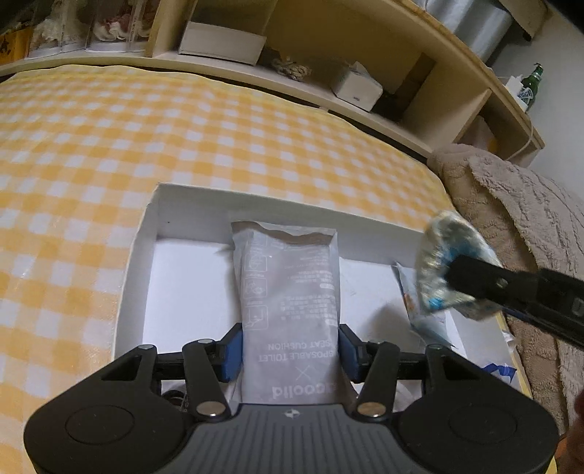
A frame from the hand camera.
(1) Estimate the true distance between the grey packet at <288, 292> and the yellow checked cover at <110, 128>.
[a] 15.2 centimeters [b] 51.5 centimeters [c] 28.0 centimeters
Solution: c
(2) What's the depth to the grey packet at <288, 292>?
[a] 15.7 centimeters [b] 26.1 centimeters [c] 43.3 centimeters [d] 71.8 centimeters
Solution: a
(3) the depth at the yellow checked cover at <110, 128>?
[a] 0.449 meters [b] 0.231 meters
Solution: b
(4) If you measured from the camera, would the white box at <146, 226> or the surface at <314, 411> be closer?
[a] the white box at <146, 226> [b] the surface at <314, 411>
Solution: b
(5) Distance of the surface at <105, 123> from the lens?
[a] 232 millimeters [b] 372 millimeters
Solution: a
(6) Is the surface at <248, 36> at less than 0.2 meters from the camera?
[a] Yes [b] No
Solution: b
